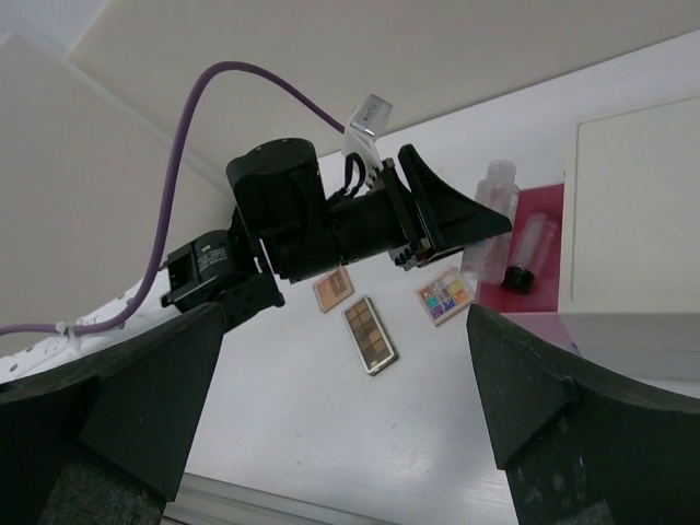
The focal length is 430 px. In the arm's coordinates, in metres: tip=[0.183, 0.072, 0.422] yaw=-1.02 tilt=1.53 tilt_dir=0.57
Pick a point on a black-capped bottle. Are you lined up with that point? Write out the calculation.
Black-capped bottle: at (524, 257)
Going straight down, the gripper lands at: (586, 491)
Gap right in the picture: about 0.022 m (as if seen from straight overhead; perspective puts the point's pixel left of the landing spot)
Gap up in the picture: about 0.207 m
Picture right, in the arm's axes = (cos(yaw), sin(yaw)) = (cos(-1.02), sin(-1.02)) = (0.523, -0.852)
Picture up, in the arm's axes = (-sin(yaw), cos(yaw)) = (0.852, 0.523)
Move = gap right * picture right + gap up * picture up = 0.022 * (0.523, -0.852) + 0.207 * (0.852, 0.523) = (0.188, 0.090) m
New position = tip + move = (0.183, 0.072) + (0.188, 0.090) = (0.371, 0.162) m
Distance to move = sqrt(0.188^2 + 0.090^2) = 0.208 m
Lined up (within 0.02 m)? 0.208 >= 0.02, so no
